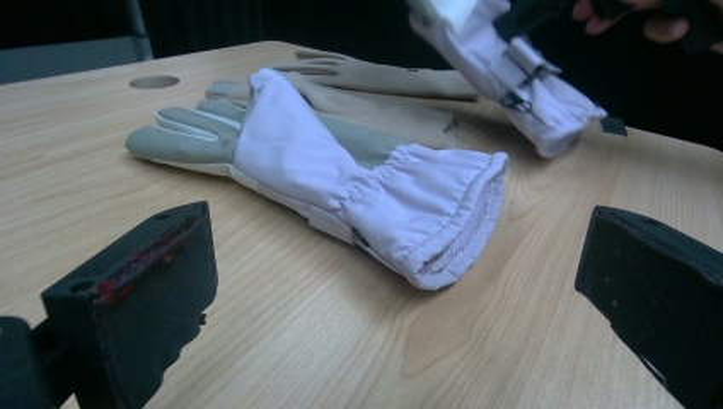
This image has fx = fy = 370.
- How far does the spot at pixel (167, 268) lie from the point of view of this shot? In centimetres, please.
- 7.2 centimetres
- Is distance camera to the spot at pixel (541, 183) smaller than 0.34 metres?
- yes
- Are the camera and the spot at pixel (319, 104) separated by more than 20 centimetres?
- yes
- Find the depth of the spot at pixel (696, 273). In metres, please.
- 0.060 metres
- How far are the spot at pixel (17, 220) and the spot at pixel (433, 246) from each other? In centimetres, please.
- 22.0 centimetres
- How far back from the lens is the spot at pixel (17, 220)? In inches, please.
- 7.8 inches
